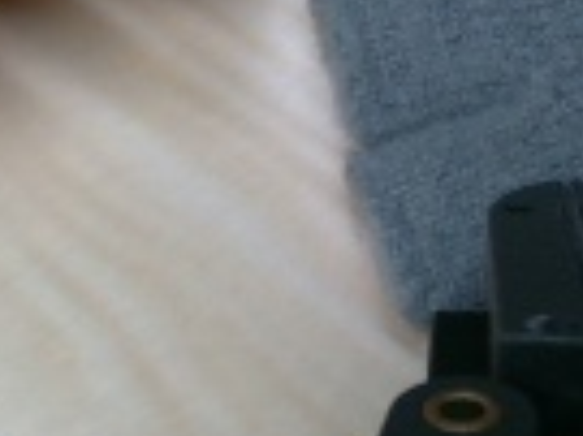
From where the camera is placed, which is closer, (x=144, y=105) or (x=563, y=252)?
(x=563, y=252)

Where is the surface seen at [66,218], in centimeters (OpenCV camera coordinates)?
(-2.8, 0.0, 12.9)

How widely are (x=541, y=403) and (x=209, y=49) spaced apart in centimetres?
7.9

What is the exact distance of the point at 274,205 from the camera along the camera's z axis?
0.125 meters

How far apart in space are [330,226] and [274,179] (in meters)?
0.010

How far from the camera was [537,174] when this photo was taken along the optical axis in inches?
4.22

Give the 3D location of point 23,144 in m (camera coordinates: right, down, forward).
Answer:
(-0.034, -0.010, 0.133)

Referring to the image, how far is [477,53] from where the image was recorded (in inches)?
5.04

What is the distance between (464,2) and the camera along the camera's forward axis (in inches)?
5.15

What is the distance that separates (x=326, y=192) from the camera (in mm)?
125

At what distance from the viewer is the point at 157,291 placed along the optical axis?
124 millimetres

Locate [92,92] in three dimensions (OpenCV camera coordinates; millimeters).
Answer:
(-26, -17, 134)

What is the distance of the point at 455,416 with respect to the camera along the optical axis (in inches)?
2.71

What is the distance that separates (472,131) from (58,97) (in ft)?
0.185

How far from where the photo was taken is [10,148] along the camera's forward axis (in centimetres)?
13.3

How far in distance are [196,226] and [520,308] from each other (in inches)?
2.29

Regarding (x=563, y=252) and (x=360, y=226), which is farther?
(x=360, y=226)

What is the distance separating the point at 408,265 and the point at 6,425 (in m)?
0.052

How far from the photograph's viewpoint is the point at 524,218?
92 millimetres

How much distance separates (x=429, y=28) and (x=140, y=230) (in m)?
0.048
